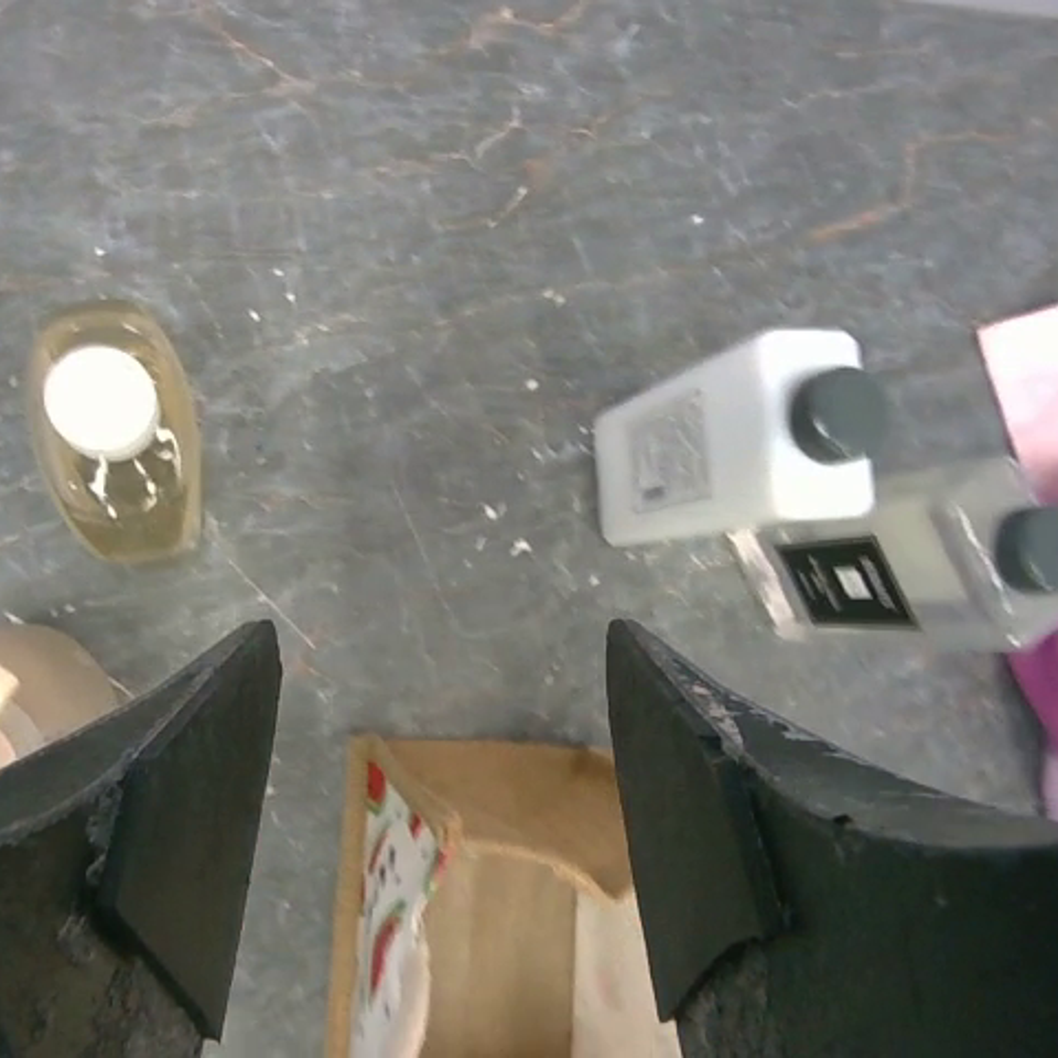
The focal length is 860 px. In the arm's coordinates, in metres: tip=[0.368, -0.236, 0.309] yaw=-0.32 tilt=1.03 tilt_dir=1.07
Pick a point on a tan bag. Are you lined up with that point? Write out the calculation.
Tan bag: pixel (490, 942)
Going straight down, the gripper lands at: (285, 636)
Gap right in the picture ≈ 0.104 m
Gap up in the picture ≈ -0.156 m
Picture right, in the arm's axes = (cos(yaw), sin(yaw)) = (cos(-0.32), sin(-0.32)) = (0.949, -0.315)
Picture up, in the arm's axes = (-sin(yaw), cos(yaw)) = (0.315, 0.949)
Move = gap right × picture right + gap up × picture up = 0.104 × (0.949, -0.315) + (-0.156) × (0.315, 0.949) = (0.050, -0.181) m
Target = tip + move = (0.368, -0.236) + (0.050, -0.181) = (0.418, -0.417) m
Distance to move = √(0.050² + (-0.181)²) = 0.188 m
Lined up (within 0.02 m)? 0.188 ≥ 0.02, so no
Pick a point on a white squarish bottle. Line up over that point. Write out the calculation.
White squarish bottle: pixel (763, 435)
Going straight down, the gripper lands at: (285, 636)
Gap right in the picture ≈ 0.164 m
Gap up in the picture ≈ 0.074 m
Picture right, in the arm's axes = (cos(yaw), sin(yaw)) = (cos(-0.32), sin(-0.32)) = (0.949, -0.315)
Picture up, in the arm's axes = (-sin(yaw), cos(yaw)) = (0.315, 0.949)
Move = gap right × picture right + gap up × picture up = 0.164 × (0.949, -0.315) + 0.074 × (0.315, 0.949) = (0.179, 0.019) m
Target = tip + move = (0.368, -0.236) + (0.179, 0.019) = (0.547, -0.217) m
Distance to move = √(0.179² + 0.019²) = 0.180 m
Lined up before the move (within 0.02 m)? 0.180 ≥ 0.02, so no
